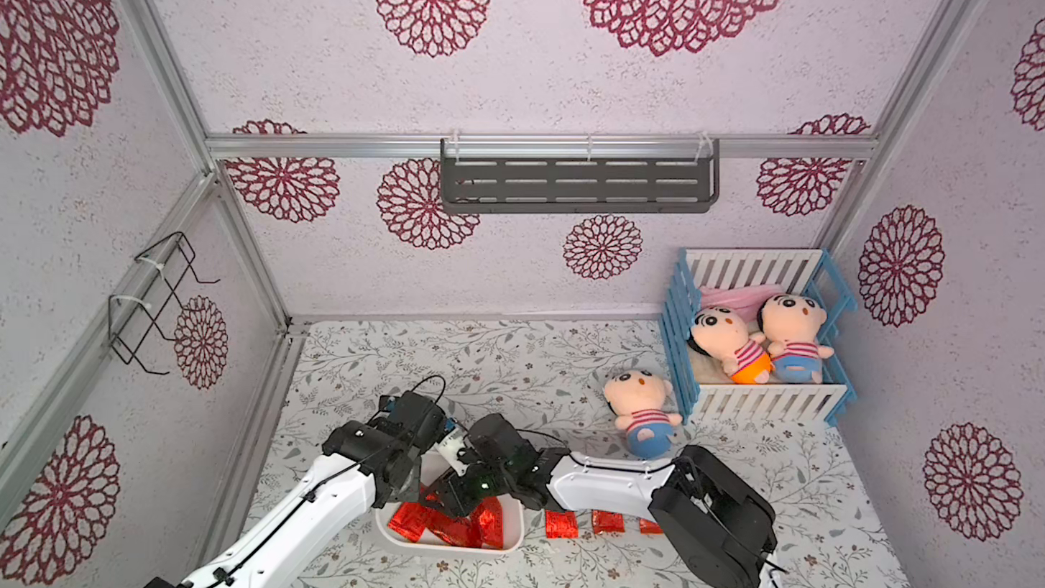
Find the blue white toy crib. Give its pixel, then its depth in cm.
(749, 336), 104.7 cm
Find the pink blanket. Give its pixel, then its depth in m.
(749, 301), 1.122 m
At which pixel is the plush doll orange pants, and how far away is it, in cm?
(721, 332), 102.8 cm
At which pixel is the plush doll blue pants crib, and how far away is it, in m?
(794, 323), 1.017 m
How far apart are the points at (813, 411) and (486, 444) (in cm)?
69.1
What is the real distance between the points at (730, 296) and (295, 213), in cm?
91.2
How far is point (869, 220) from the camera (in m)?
1.022
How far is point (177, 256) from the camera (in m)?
0.853
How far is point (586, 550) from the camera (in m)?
0.895
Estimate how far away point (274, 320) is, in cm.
124.6
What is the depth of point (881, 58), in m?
0.865
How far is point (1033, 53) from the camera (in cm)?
69.6
